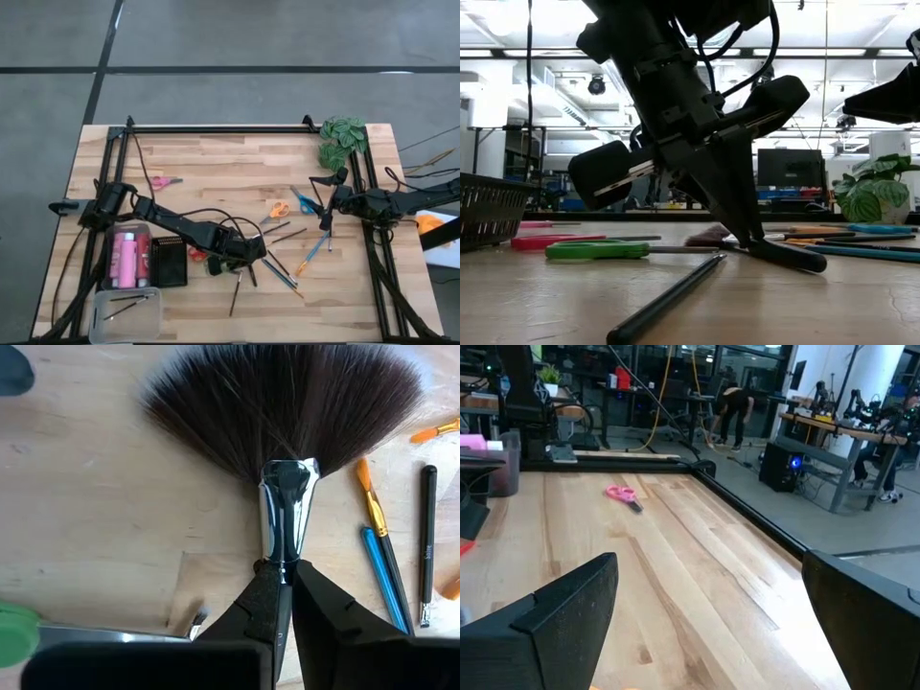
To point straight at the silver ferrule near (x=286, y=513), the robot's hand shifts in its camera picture up.
